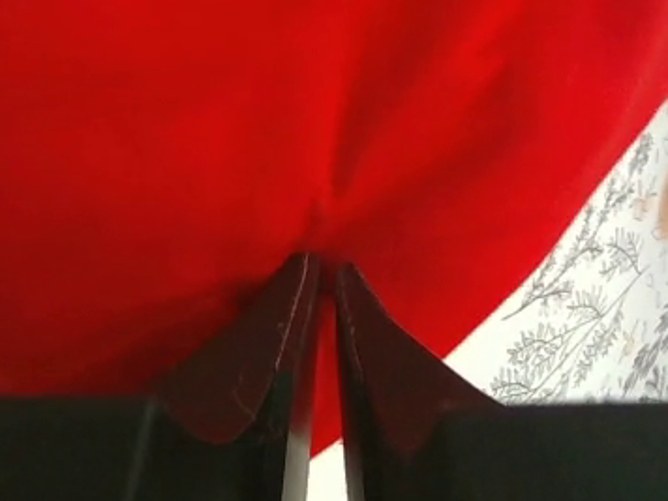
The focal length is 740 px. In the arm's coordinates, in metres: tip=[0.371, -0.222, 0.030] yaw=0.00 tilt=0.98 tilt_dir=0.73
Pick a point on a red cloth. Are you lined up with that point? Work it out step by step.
Red cloth: at (126, 17)
Going straight down, the gripper lands at: (320, 273)
Offset right in the picture ~ -0.035 m
Offset up in the picture ~ 0.052 m
Picture right, in the arm's axes = (cos(yaw), sin(yaw)) = (cos(0.00), sin(0.00)) = (1.000, 0.000)
Picture up, in the arm's axes = (-sin(yaw), cos(yaw)) = (0.000, 1.000)
Move = offset right * picture right + offset up * picture up = -0.035 * (1.000, 0.000) + 0.052 * (0.000, 1.000) = (-0.035, 0.052) m
Goal = tip + move = (0.371, -0.222) + (-0.035, 0.052) = (0.336, -0.170) m
Length of the move = sqrt((-0.035)**2 + 0.052**2) = 0.063 m
Lined up (within 0.02 m)? 0.063 >= 0.02, so no
